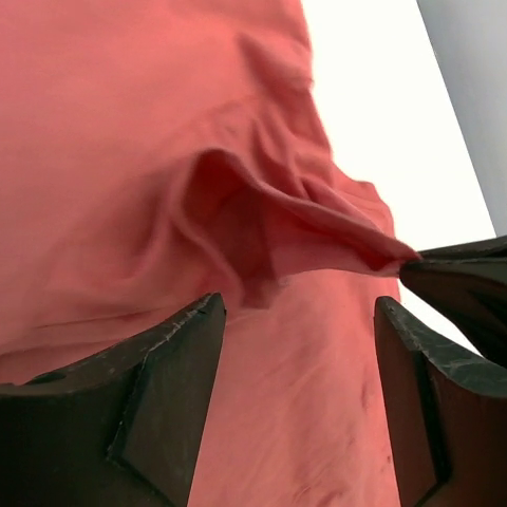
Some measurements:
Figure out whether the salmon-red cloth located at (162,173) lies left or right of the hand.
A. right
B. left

B.

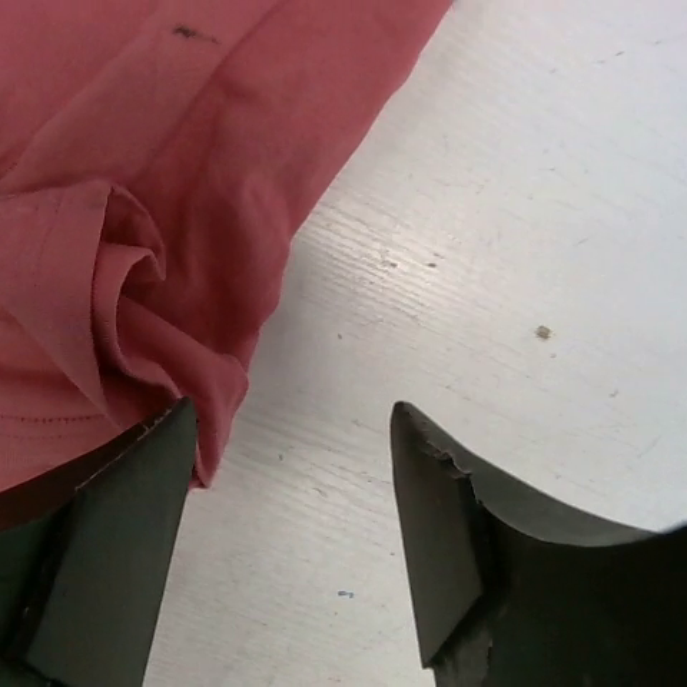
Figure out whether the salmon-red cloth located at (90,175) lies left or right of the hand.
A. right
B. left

B.

